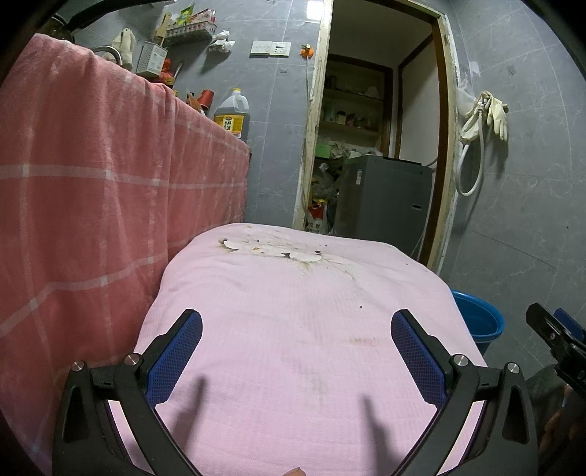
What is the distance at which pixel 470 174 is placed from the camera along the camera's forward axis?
811 millimetres

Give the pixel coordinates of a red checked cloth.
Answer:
(92, 183)

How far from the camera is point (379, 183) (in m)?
1.218

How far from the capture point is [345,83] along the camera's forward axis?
5.971 feet

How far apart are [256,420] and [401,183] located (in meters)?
1.398

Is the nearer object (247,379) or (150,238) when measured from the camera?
(247,379)

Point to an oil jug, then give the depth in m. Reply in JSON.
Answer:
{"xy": [232, 115], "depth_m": 0.718}

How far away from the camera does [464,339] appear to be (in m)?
0.198

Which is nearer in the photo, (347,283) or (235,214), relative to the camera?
(347,283)

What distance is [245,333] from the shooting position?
0.179m

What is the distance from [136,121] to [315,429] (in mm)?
324

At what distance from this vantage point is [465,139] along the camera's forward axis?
68.2 cm

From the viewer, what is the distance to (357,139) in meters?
1.989

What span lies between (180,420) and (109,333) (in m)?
0.160

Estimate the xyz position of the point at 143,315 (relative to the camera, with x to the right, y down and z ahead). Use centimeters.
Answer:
(-20.1, 9.2, 24.1)

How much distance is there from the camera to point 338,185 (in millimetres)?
1719

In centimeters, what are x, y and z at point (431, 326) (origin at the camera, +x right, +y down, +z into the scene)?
(16.2, 9.4, 21.6)

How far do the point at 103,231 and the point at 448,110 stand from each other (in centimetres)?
136.1

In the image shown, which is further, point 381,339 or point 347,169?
point 347,169
